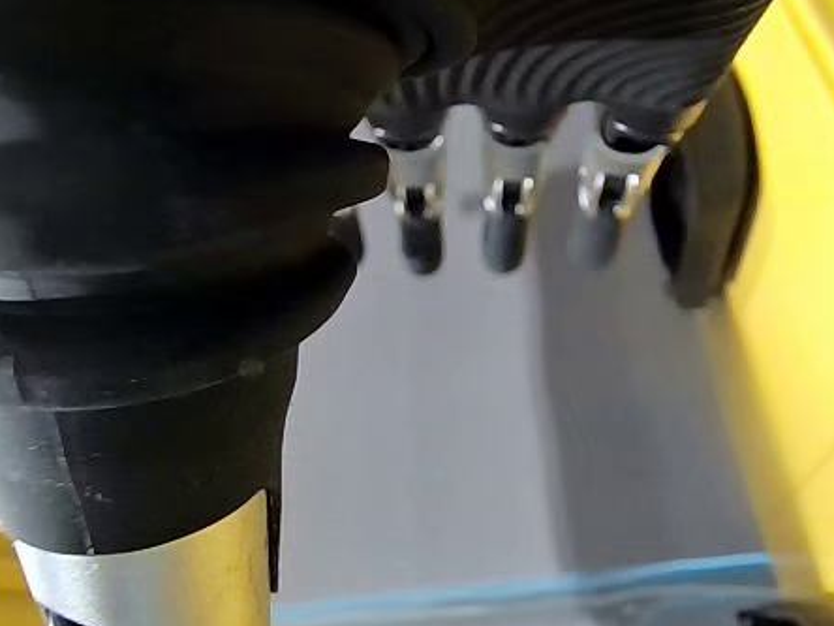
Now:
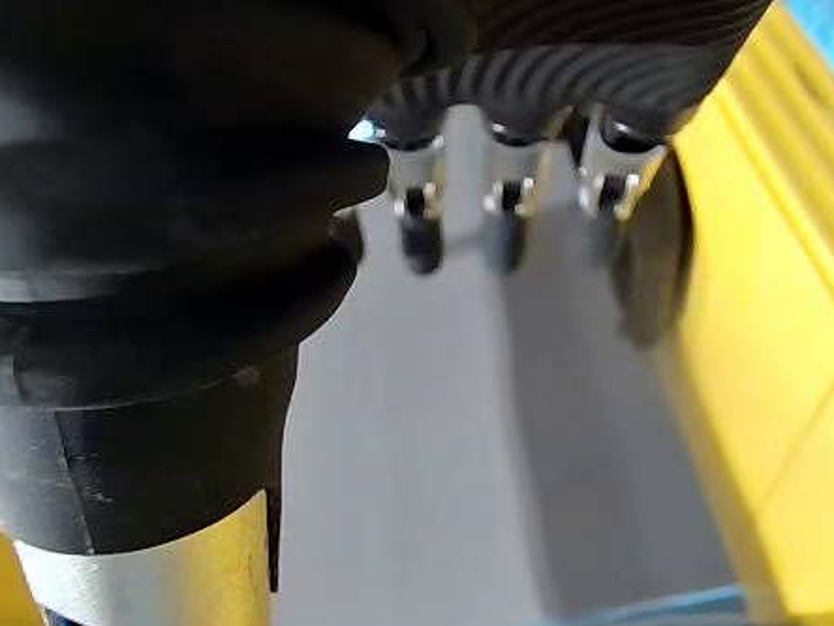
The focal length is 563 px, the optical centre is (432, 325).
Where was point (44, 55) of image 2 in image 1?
on the gripper
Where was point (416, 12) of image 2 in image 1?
on the gripper
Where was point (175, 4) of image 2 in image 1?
on the gripper
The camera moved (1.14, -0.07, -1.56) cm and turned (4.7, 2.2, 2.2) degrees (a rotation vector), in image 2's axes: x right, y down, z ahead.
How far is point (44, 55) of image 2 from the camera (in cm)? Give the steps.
Same point in image 1: it moves with the camera, so can't triangulate
Depth by eye ≈ 4.0 cm
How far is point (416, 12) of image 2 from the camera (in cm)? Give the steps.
Same point in image 1: it moves with the camera, so can't triangulate
Depth by eye ≈ 5.7 cm
